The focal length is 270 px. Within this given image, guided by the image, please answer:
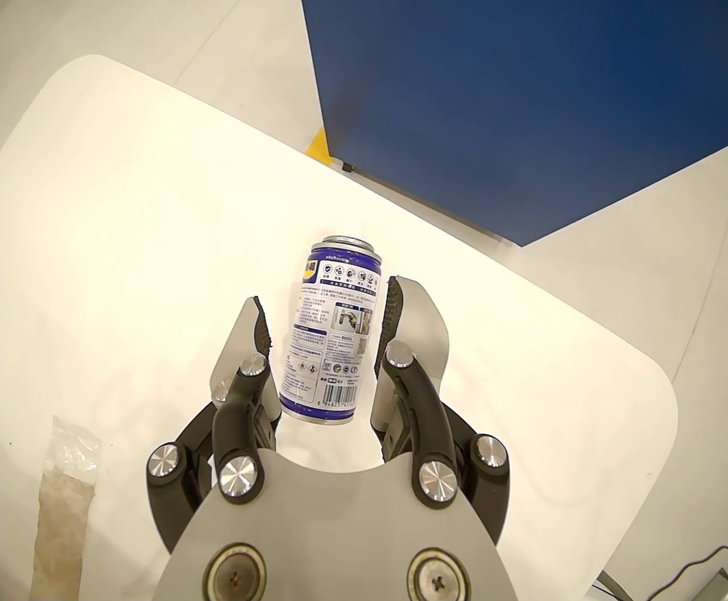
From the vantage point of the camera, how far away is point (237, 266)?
0.198m

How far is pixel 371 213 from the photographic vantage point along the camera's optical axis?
0.195 metres

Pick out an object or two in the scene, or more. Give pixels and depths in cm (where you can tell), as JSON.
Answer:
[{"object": "clear plastic bag", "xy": [61, 485]}, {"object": "white table", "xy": [143, 226], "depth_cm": 20.6}, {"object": "blue panel", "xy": [512, 103]}, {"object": "blue spray can", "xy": [332, 334]}]

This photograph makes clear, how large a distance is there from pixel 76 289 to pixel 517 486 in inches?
13.74

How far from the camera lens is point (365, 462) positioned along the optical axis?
0.586ft

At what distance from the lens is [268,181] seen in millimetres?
204

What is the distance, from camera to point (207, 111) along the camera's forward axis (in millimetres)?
214

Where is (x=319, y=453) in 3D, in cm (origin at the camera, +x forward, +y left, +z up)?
(17.9, 1.8, -10.6)

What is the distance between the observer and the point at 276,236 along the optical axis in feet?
0.651

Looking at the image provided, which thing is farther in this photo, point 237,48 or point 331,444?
point 237,48

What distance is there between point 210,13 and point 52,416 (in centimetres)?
146.1

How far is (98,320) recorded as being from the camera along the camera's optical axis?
0.200 m

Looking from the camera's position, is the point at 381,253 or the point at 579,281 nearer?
the point at 381,253

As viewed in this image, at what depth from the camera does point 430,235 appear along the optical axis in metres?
0.191

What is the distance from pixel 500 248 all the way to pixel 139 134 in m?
0.863

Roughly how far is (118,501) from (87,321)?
0.133 metres

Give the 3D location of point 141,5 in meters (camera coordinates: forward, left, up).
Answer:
(1.020, 0.857, 1.212)
